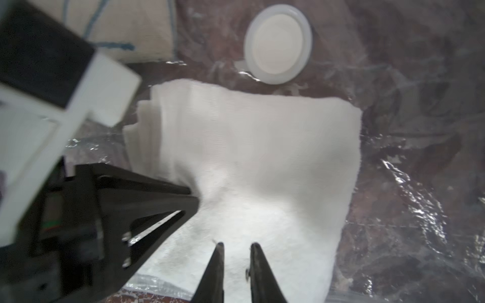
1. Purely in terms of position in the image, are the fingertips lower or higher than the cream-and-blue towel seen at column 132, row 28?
lower
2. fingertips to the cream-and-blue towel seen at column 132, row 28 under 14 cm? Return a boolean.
false
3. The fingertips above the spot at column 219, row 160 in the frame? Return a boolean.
false
